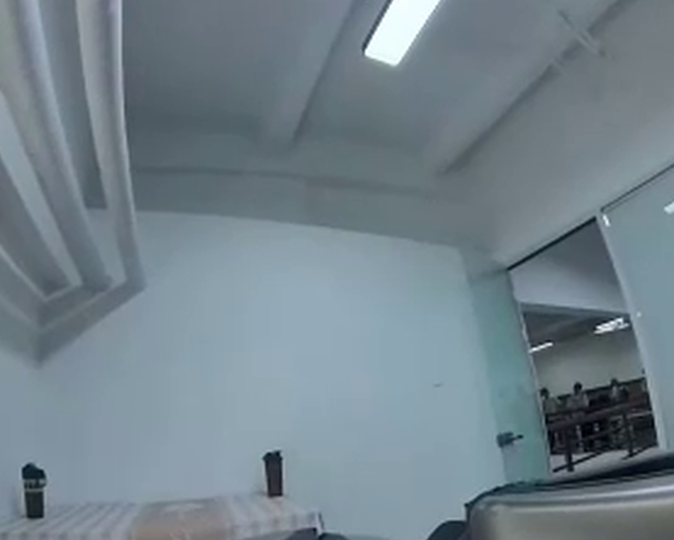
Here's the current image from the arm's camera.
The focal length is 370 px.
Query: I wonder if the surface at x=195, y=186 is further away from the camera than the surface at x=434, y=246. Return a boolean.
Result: false
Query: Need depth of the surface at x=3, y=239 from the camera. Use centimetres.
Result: approx. 122 cm
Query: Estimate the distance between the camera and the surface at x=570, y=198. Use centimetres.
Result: approx. 251 cm
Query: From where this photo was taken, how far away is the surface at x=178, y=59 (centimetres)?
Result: approx. 210 cm
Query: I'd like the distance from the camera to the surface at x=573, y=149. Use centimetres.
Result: approx. 247 cm
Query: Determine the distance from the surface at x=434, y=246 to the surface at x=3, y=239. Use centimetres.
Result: approx. 275 cm
